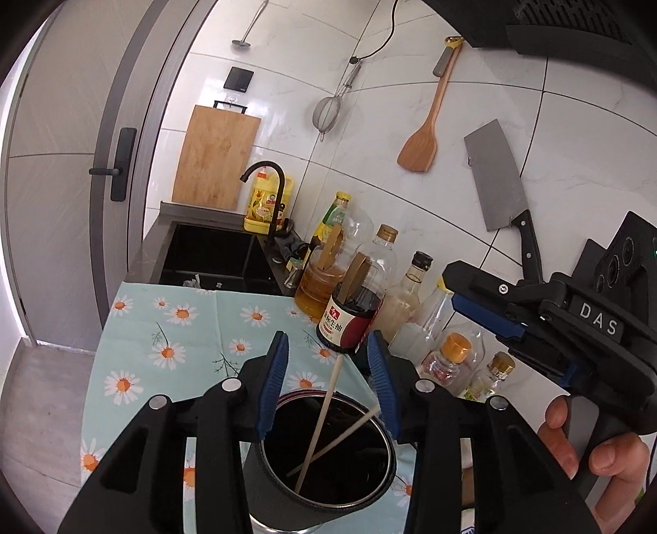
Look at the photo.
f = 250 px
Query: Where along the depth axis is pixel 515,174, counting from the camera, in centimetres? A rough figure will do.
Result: It's about 28 cm away.
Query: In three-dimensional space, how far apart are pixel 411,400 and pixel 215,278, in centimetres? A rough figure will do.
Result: About 94 cm, straight-line.
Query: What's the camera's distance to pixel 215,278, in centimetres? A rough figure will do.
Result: The camera is 89 cm from pixel 215,278.
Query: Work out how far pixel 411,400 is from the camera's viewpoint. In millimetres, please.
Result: Depth: 75 mm.
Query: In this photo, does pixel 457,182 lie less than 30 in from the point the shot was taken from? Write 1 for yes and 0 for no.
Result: 1
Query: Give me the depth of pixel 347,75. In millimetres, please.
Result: About 747 mm from the camera.
